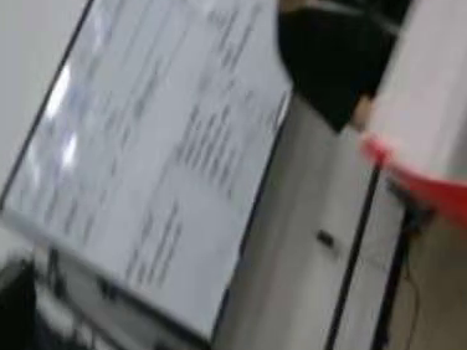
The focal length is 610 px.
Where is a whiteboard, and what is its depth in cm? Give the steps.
Pixel: (145, 154)
Endpoints: (74, 35), (280, 127)
Span in the image = √((280 − 74)² + (127 − 35)²) = 226 px
Physical span ≈ 87.1 cm
Distance from the camera = focal length × physical span / span in the image = 610 × 87.1 / 226 = 235.1 cm
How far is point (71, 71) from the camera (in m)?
2.333
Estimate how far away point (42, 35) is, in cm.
246.5
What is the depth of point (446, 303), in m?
2.279
